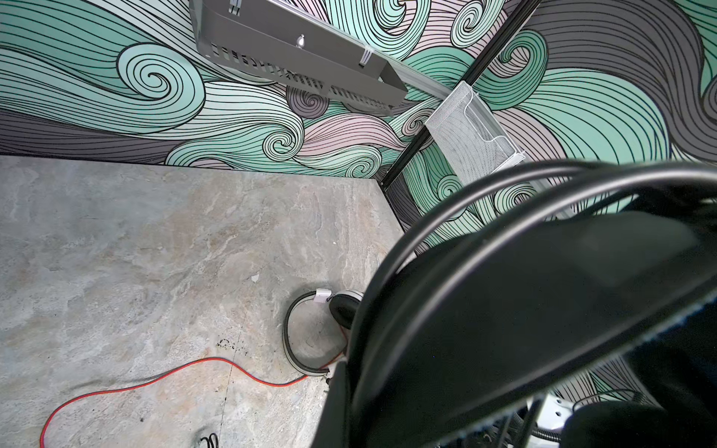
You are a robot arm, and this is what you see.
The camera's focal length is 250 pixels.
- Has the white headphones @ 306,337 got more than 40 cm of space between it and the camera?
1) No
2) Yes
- 2) Yes
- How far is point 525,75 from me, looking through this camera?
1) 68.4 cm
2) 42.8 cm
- 1) 68.4 cm
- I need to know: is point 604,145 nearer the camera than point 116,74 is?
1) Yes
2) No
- 2) No
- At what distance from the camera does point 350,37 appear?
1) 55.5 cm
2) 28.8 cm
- 1) 55.5 cm
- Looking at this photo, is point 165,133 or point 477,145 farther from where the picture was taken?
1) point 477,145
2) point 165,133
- 1) point 477,145
